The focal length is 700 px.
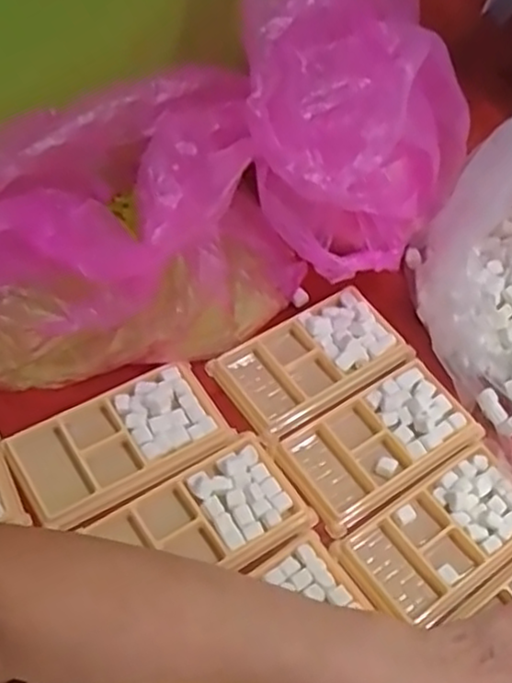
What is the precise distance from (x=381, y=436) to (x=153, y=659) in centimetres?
23.5

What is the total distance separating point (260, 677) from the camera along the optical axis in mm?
315

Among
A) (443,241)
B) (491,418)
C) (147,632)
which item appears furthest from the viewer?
(443,241)

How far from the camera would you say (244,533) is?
449mm

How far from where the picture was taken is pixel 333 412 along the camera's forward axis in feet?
1.655

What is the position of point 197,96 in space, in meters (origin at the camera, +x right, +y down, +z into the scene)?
(-0.036, -0.161, 0.511)

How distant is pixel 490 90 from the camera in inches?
30.91

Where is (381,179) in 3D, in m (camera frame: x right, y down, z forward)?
(0.085, -0.106, 0.482)

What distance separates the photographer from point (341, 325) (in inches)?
21.75

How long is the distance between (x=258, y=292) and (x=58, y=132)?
0.170 metres

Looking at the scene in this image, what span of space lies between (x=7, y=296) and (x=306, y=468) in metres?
0.224

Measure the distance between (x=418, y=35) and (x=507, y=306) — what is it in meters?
0.195

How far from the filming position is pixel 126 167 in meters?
0.537

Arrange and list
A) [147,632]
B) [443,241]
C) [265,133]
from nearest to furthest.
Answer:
1. [147,632]
2. [265,133]
3. [443,241]

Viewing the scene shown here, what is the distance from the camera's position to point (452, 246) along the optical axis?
528 mm

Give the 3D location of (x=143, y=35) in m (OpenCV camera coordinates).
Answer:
(-0.074, -0.208, 0.540)

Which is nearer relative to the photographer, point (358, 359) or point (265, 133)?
point (265, 133)

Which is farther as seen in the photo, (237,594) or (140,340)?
(140,340)

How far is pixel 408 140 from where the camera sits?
49.2 cm

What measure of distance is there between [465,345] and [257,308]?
0.525 feet

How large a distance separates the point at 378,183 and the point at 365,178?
0.048 feet

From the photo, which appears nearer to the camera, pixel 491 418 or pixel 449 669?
pixel 449 669

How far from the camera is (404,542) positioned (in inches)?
17.50
